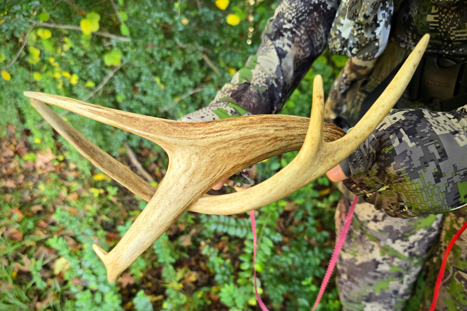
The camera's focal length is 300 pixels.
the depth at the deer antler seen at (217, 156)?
13.1 inches

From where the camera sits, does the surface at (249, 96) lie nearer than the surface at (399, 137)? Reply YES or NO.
NO

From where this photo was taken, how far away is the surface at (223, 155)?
13.1 inches

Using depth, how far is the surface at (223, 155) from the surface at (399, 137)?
8.0 inches

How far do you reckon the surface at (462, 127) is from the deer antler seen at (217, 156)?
11.1 inches

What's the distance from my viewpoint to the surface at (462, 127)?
13.4 inches

